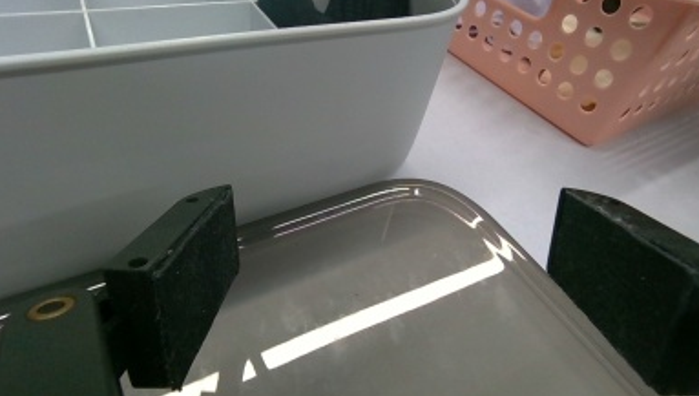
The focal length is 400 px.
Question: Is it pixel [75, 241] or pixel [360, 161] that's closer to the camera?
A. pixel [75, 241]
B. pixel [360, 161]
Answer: A.

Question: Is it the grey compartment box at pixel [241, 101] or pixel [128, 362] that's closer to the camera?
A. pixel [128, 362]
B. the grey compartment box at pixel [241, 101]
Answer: A.

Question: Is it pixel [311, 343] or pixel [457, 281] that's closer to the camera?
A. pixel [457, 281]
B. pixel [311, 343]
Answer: B.

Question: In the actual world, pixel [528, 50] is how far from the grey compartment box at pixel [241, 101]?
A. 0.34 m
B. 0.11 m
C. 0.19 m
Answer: C.

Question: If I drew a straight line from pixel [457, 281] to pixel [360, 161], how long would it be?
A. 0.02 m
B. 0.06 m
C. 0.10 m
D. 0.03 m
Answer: B.

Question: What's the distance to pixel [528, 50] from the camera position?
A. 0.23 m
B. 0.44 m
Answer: A.

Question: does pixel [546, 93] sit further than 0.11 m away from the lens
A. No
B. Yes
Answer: B.

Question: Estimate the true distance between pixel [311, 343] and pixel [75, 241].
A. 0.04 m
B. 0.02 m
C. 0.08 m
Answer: C.

